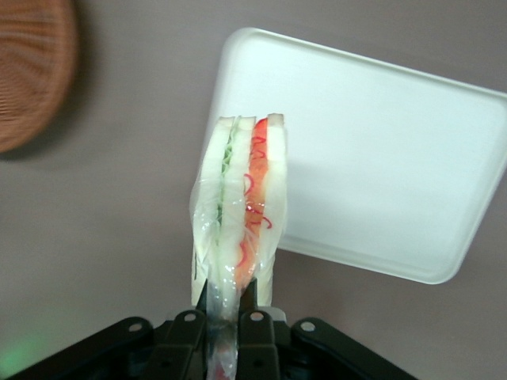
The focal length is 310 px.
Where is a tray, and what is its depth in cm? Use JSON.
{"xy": [381, 157], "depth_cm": 40.7}
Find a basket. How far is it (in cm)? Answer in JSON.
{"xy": [31, 71], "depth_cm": 38.5}
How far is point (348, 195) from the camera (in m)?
0.421
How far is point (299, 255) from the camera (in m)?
0.446
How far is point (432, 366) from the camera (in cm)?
48.1
